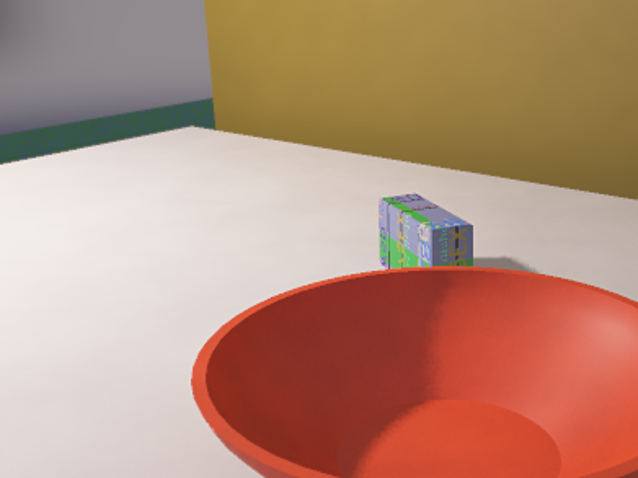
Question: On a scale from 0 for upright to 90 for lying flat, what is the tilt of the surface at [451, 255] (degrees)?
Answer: 0 deg

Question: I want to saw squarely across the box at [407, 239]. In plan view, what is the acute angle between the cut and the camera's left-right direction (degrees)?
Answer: 18 deg

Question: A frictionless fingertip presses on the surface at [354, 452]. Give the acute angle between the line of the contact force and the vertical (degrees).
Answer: 0 deg

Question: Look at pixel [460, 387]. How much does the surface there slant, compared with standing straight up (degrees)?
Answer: 56 deg

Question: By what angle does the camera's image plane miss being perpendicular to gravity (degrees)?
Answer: 72 deg

